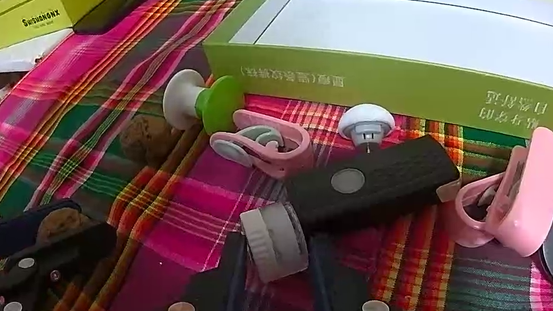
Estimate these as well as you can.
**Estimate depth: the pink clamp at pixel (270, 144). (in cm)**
~15.7 cm

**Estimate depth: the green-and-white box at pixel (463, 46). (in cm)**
~20.5 cm

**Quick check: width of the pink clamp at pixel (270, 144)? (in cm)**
~2.5 cm

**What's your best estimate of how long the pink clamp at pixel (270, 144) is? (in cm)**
~4.2 cm

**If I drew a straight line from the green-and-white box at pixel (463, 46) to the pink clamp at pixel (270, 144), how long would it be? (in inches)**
~6.1 in

